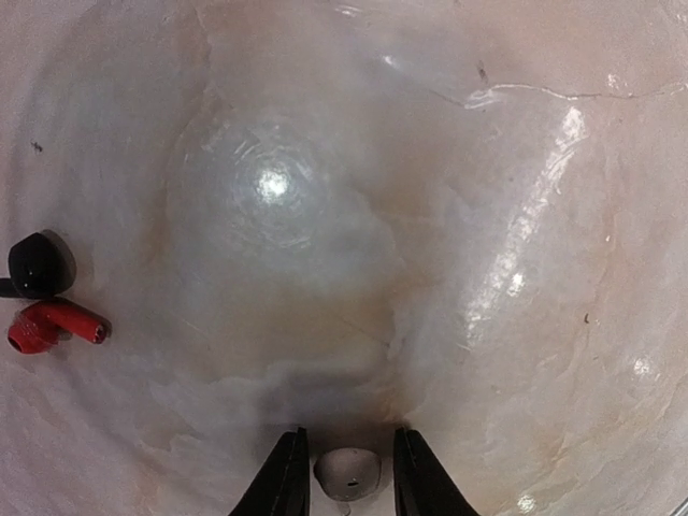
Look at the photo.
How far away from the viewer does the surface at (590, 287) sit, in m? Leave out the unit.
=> 0.081
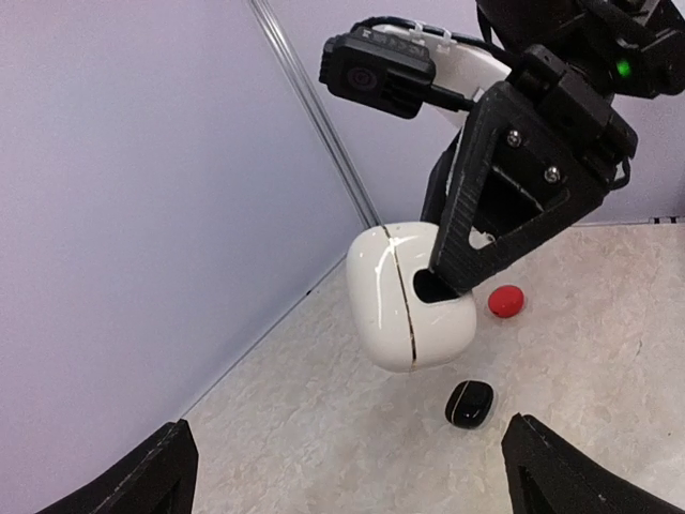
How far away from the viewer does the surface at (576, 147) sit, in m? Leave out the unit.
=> 0.129
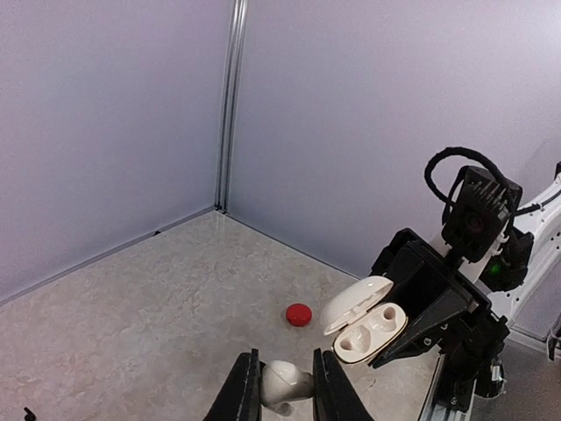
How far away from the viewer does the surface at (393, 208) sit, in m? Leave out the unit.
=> 0.682
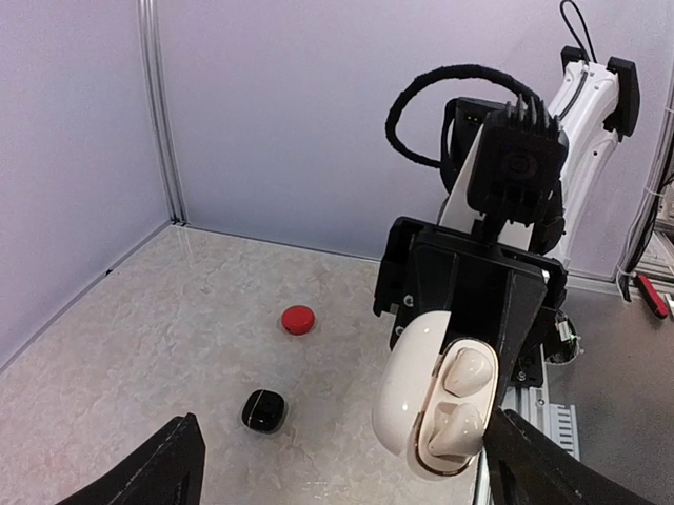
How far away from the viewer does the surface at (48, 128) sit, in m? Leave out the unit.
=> 0.491
